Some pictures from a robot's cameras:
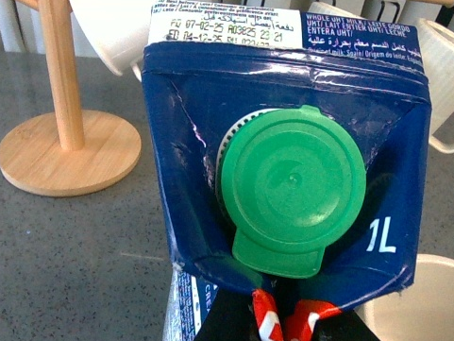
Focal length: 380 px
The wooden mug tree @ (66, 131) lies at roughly 33.9 cm from the camera.
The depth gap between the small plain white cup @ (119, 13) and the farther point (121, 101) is 19.3 cm.
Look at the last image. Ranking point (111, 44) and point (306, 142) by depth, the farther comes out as point (111, 44).
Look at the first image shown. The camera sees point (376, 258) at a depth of 7.4 cm.
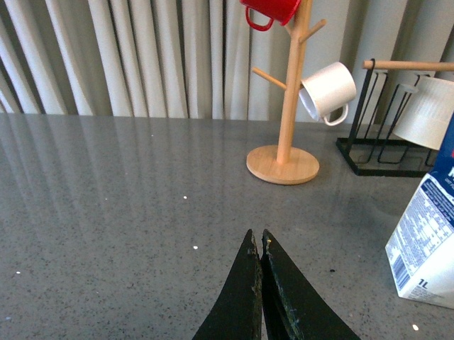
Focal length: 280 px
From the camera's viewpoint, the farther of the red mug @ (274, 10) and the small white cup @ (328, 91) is the small white cup.
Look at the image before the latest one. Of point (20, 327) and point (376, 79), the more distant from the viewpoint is point (20, 327).
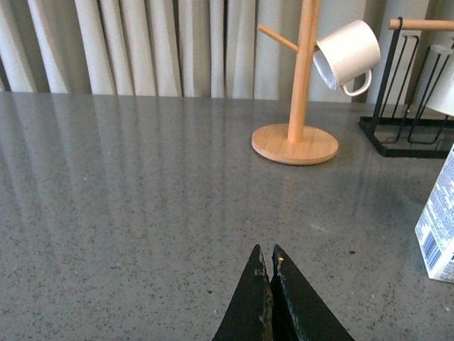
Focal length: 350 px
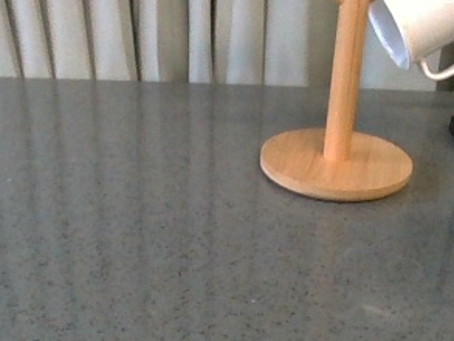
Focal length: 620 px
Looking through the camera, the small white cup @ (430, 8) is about 45.4 cm away.
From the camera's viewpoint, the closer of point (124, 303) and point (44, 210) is point (124, 303).
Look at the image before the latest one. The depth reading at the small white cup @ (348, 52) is 44.2 cm.
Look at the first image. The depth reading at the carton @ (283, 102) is 8.3 cm.
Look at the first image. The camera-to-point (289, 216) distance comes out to 7.7 cm.
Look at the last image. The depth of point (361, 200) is 48.5 cm.
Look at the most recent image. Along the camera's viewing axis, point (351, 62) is 48.2 cm out.
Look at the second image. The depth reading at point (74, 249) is 32.4 cm.
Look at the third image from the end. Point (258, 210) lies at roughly 40.3 cm from the camera.
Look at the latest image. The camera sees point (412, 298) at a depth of 37.2 cm.
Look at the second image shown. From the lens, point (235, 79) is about 65.1 cm away.
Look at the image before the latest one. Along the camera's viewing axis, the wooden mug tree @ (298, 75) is 47.0 cm out.
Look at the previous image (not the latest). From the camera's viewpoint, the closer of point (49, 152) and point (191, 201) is point (191, 201).
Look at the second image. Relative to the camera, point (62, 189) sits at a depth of 42.9 cm.
